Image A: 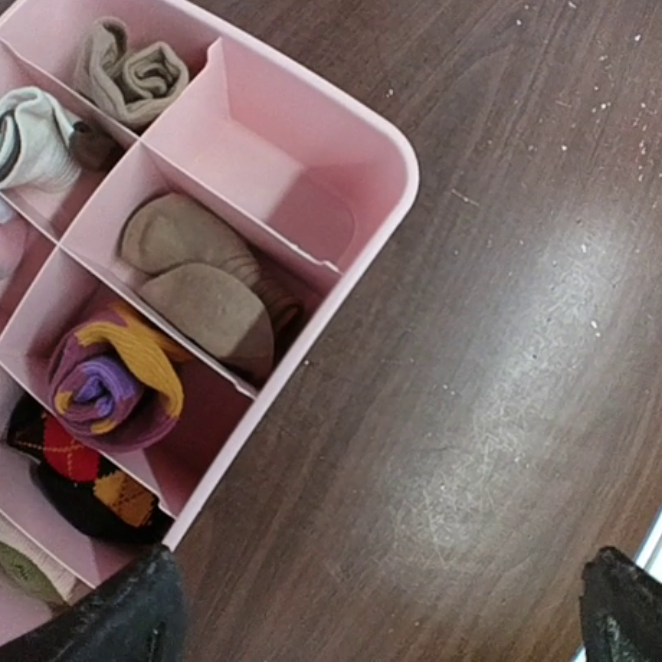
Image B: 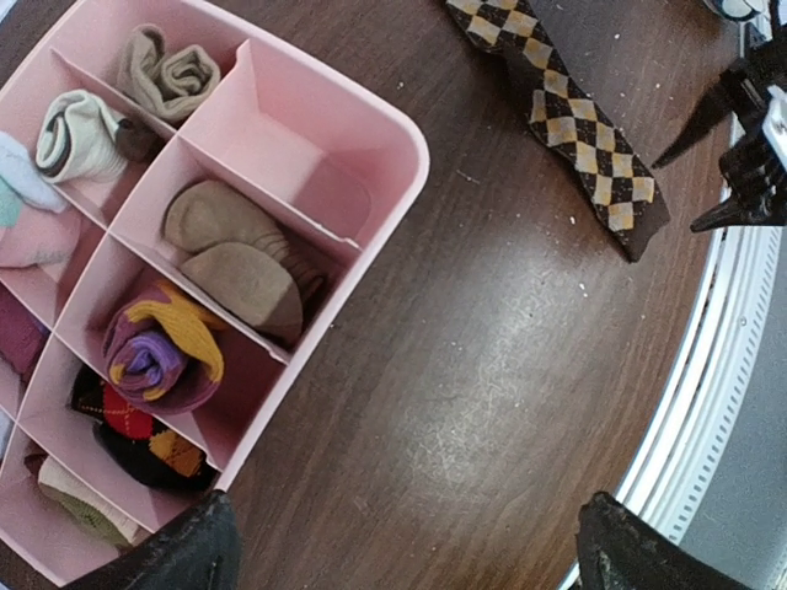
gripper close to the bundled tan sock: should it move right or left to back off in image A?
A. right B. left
A.
